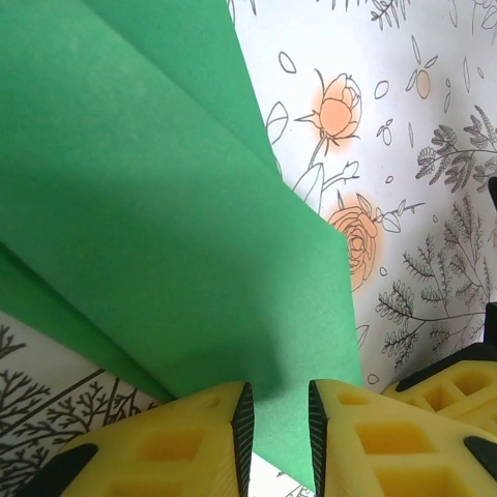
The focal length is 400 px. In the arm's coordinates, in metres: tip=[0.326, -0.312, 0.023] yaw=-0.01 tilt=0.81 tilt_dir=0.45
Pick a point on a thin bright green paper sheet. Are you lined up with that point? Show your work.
Thin bright green paper sheet: at (121, 191)
Spot straight below the gripper: (267, 390)
Error right in the picture ≈ -0.033 m
Error up in the picture ≈ 0.048 m
Picture right, in the arm's axes = (cos(yaw), sin(yaw)) = (cos(-0.01), sin(-0.01)) = (1.000, -0.010)
Picture up, in the arm's axes = (-sin(yaw), cos(yaw)) = (0.010, 1.000)
Move = error right × picture right + error up × picture up = -0.033 × (1.000, -0.010) + 0.048 × (0.010, 1.000) = (-0.033, 0.048) m
New position = tip + move = (0.326, -0.312) + (-0.033, 0.048) = (0.293, -0.264) m
Length of the move = √((-0.033)² + 0.048²) = 0.058 m
Lined up (within 0.02 m)? 0.058 ≥ 0.02, so no
